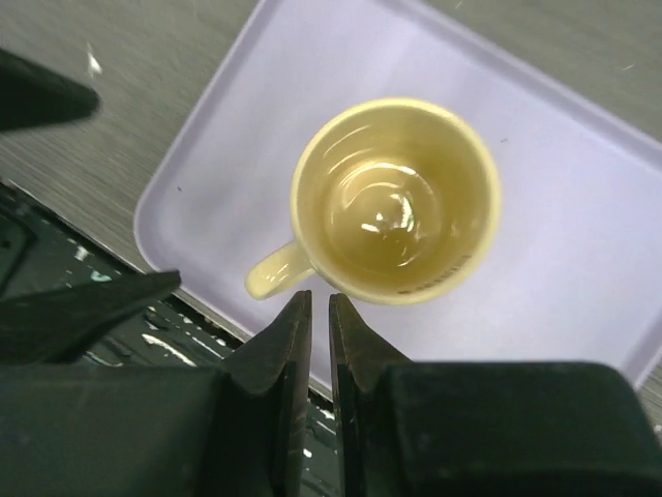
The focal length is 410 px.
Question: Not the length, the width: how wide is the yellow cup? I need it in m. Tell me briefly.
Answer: Looks like 0.080 m.

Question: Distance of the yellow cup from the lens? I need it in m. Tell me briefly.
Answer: The camera is 0.215 m from the yellow cup.

